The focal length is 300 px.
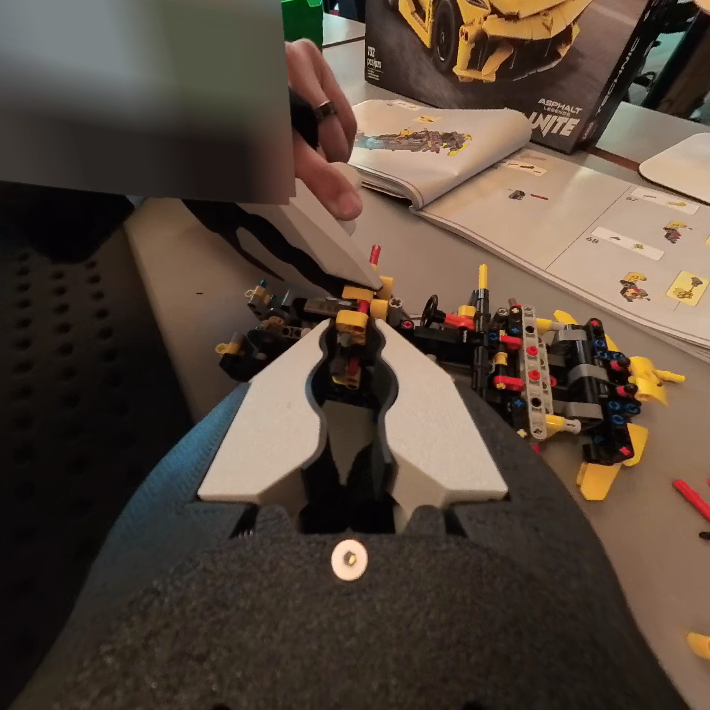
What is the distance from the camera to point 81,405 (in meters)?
0.171

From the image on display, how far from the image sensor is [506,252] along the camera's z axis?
0.255 metres

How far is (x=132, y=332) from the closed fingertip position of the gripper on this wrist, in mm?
160

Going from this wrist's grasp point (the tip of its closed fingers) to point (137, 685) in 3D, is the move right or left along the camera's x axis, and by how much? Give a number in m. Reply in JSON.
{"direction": "left", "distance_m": 0.027}

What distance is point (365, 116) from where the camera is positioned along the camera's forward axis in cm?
43.4

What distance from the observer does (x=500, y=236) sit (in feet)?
0.879

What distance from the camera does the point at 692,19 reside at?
1.265m

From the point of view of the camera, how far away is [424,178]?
0.302 meters

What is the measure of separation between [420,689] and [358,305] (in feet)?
0.427

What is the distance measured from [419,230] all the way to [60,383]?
0.294 m

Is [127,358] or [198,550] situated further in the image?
[127,358]

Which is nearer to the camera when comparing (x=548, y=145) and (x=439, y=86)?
(x=548, y=145)

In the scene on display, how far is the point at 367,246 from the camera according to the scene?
0.274 metres

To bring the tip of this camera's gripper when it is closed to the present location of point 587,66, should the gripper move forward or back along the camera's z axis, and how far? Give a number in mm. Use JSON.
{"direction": "forward", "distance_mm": 150}

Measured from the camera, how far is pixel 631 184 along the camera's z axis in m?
0.308

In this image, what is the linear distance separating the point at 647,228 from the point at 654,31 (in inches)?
7.97

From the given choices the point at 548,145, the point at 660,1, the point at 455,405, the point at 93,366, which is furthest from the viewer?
the point at 548,145

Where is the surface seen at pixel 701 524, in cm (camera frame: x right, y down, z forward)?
(16.8, 8.2, 14.4)

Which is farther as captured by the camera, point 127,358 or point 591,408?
point 127,358

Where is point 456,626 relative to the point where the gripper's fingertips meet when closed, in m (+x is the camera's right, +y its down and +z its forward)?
(0.015, 0.054, -0.110)

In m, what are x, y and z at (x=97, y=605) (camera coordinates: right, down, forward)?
(-0.041, 0.040, 0.048)

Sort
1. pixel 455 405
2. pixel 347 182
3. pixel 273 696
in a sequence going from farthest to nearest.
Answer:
pixel 347 182 > pixel 455 405 > pixel 273 696

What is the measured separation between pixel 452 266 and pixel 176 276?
0.239 meters

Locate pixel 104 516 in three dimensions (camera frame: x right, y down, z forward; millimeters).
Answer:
(-116, 74, 138)

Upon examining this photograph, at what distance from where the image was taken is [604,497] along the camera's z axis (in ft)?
0.481

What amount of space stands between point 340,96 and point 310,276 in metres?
0.102

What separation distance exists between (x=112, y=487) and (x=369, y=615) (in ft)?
0.523
